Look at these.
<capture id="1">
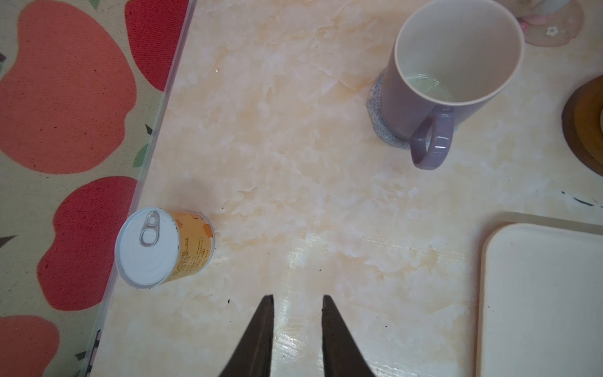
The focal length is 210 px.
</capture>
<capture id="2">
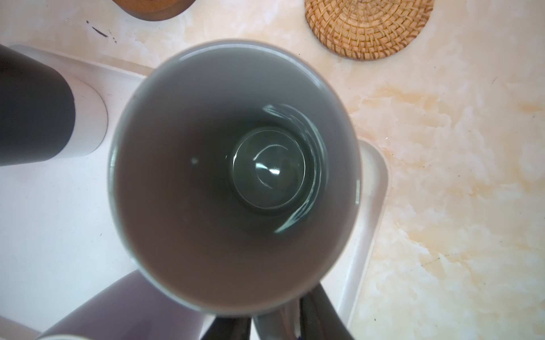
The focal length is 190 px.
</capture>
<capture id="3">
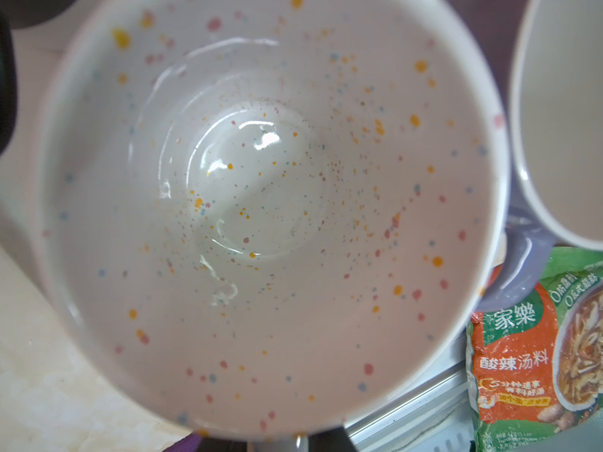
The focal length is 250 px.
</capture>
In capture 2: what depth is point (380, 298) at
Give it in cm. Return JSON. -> {"result_cm": 17.2}
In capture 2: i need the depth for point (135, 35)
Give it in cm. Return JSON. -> {"result_cm": 18.2}
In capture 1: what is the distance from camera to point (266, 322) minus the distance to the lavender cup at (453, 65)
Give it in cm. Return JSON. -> {"result_cm": -13.9}
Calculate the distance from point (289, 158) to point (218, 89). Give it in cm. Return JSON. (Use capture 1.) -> {"result_cm": 14.9}
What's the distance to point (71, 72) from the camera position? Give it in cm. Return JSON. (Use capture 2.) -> {"result_cm": 18.6}
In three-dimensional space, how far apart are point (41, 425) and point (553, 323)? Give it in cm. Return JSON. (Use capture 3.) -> {"result_cm": 33.9}
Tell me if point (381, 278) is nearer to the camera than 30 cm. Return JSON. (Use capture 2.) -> {"result": true}
